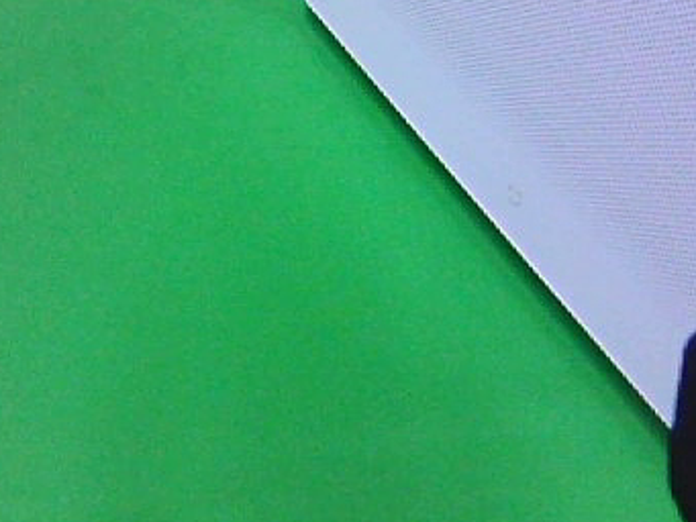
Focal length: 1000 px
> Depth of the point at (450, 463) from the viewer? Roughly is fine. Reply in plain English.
The point at (450, 463) appears at a camera distance of 39 cm.
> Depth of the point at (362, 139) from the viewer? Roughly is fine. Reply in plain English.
The point at (362, 139) appears at a camera distance of 48 cm.
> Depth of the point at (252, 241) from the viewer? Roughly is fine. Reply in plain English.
The point at (252, 241) appears at a camera distance of 44 cm.
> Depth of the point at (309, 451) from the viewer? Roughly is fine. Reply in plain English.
The point at (309, 451) appears at a camera distance of 39 cm.
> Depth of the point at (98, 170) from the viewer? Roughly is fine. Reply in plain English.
The point at (98, 170) appears at a camera distance of 46 cm.
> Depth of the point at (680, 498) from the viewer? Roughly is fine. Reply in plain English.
The point at (680, 498) appears at a camera distance of 13 cm.
